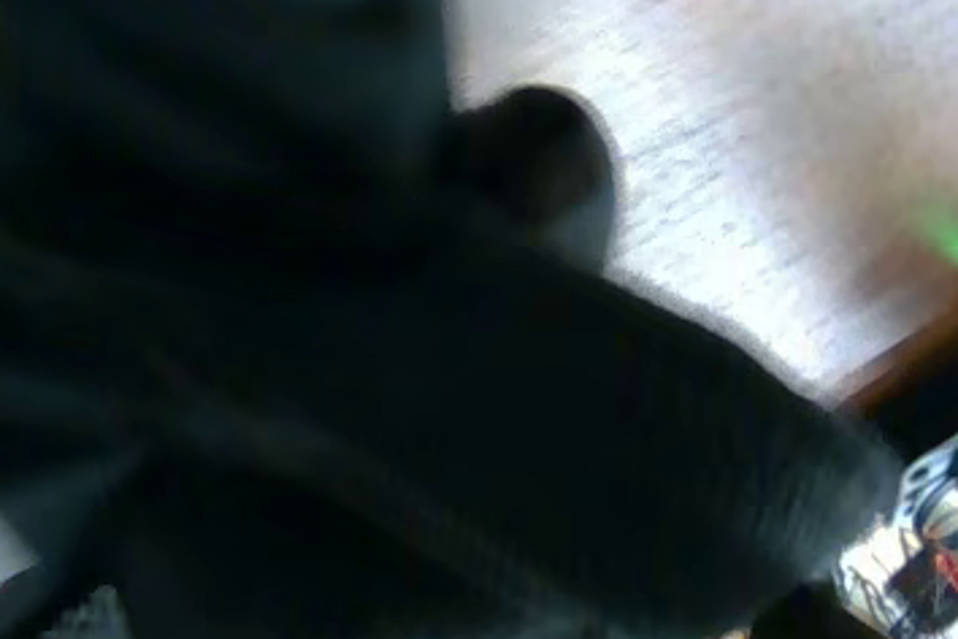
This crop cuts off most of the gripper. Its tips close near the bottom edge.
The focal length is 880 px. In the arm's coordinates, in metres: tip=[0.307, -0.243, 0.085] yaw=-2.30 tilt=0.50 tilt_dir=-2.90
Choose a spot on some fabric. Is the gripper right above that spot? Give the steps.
Fabric: pixel (36, 44)
Going straight down, the gripper lands at: (278, 279)
Offset right in the image ~ -0.024 m
Offset up in the image ~ 0.033 m
Image right, in the arm's axes = (cos(yaw), sin(yaw)) = (cos(-2.30), sin(-2.30)) = (-0.666, -0.746)
Image up, in the arm's axes = (-sin(yaw), cos(yaw)) = (0.746, -0.666)
Move = offset right * image right + offset up * image up = -0.024 * (-0.666, -0.746) + 0.033 * (0.746, -0.666) = (0.041, -0.004) m
Target = tip + move = (0.307, -0.243) + (0.041, -0.004) = (0.348, -0.247) m
Distance to move = sqrt(0.041**2 + (-0.004)**2) = 0.041 m
Lined up (within 0.02 m)? 0.041 >= 0.02, so no
